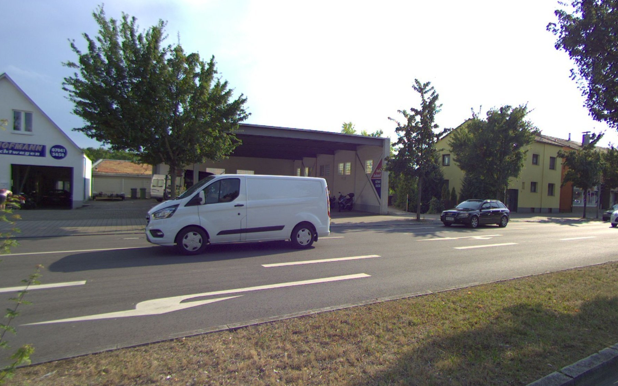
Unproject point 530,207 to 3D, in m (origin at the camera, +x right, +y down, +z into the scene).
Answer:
(23.01, 1.47, 34.53)

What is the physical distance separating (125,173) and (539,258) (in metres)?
37.7

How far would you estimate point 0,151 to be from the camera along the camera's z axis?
2155 centimetres

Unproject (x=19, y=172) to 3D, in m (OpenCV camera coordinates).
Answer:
(-25.23, -1.71, 30.46)

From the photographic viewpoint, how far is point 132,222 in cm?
1379

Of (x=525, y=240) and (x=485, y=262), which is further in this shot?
(x=525, y=240)

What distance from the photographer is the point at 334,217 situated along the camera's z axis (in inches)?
388

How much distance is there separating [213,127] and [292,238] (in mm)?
6624

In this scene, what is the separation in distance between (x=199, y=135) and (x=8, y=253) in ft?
29.8

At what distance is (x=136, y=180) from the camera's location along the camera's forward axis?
37.2 m

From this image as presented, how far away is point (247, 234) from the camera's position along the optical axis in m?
8.77

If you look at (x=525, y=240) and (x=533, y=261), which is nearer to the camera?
(x=533, y=261)

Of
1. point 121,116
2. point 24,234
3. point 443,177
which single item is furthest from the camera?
point 443,177

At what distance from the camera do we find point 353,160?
90.4 feet

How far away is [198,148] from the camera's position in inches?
579

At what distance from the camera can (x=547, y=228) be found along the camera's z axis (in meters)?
15.8

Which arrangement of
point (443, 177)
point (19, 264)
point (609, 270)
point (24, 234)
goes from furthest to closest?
point (443, 177)
point (24, 234)
point (19, 264)
point (609, 270)

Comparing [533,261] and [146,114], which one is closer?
[533,261]

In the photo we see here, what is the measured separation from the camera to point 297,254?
30.9 ft

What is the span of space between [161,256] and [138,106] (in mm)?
7317

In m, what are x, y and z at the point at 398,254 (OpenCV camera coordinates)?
(2.20, 1.44, 8.22)

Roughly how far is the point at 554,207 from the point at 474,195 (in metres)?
14.1

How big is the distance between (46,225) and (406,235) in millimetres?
12928
